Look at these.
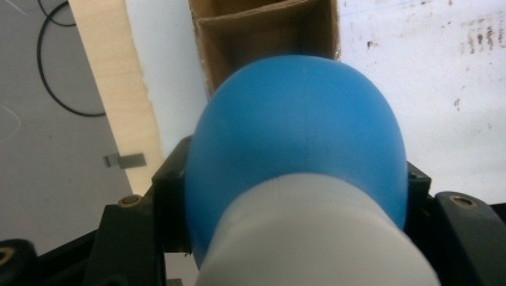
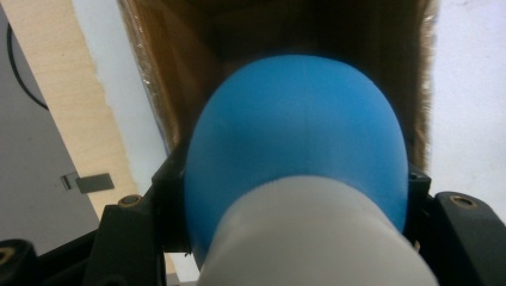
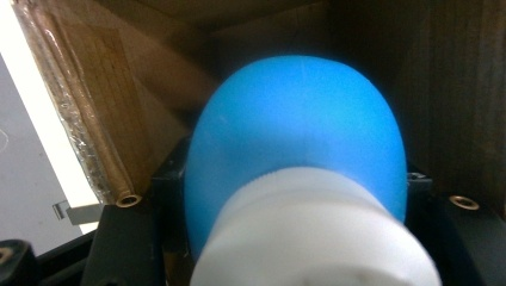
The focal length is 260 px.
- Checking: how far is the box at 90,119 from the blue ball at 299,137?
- approx. 5.2 centimeters
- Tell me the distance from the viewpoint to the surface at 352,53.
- approx. 15.4 centimeters
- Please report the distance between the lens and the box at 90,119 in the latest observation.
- approx. 6.2 centimeters
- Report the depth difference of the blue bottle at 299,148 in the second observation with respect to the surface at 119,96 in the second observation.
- approx. -19.4 centimeters
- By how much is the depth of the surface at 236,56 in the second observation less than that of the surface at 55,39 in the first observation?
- 76.6 centimeters
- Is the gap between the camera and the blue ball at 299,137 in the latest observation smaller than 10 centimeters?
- yes
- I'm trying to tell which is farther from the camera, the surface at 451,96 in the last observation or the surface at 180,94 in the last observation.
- the surface at 180,94 in the last observation
